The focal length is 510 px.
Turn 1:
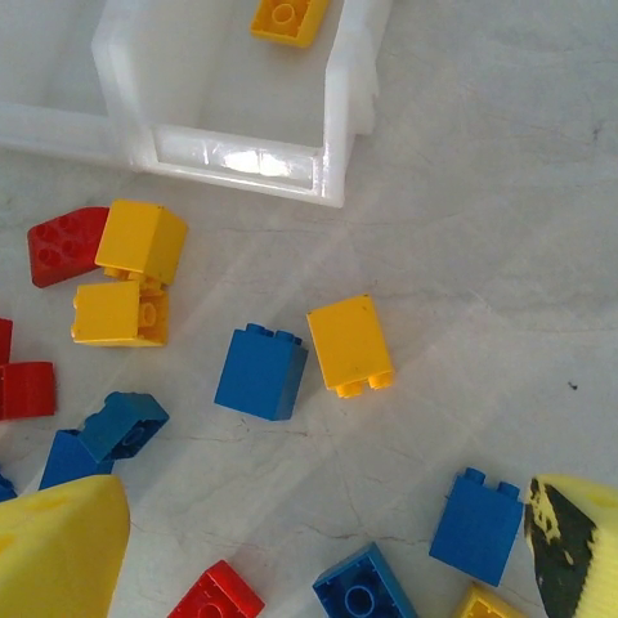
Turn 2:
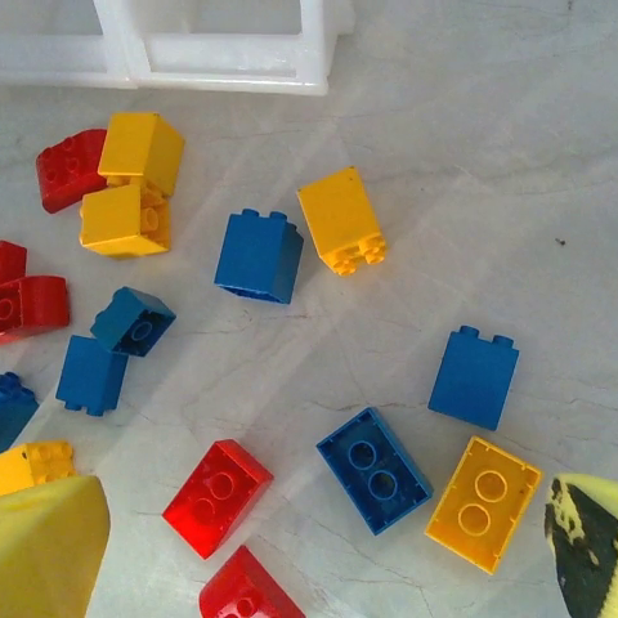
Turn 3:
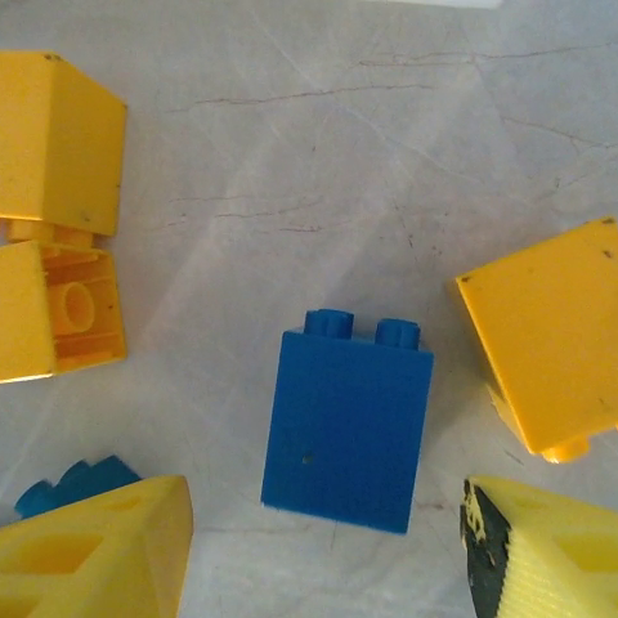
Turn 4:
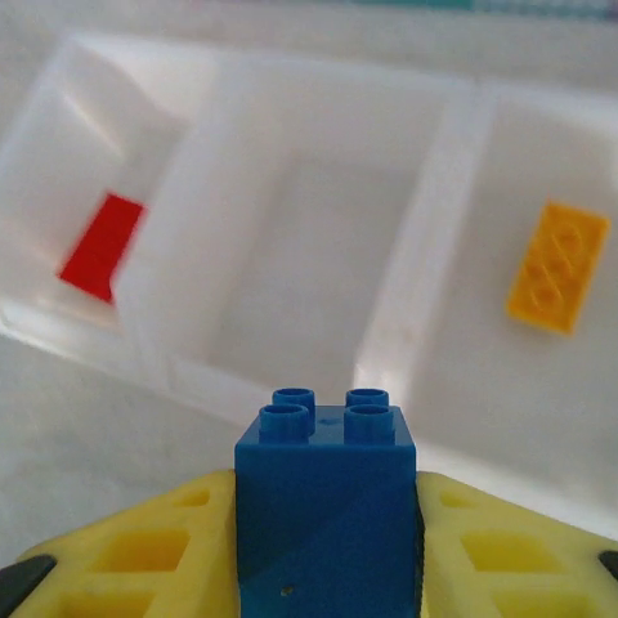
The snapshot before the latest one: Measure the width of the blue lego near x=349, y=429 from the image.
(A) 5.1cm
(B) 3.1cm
B
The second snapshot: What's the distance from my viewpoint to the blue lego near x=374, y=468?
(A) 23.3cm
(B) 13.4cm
A
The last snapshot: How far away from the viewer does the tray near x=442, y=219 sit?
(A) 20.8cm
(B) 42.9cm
A
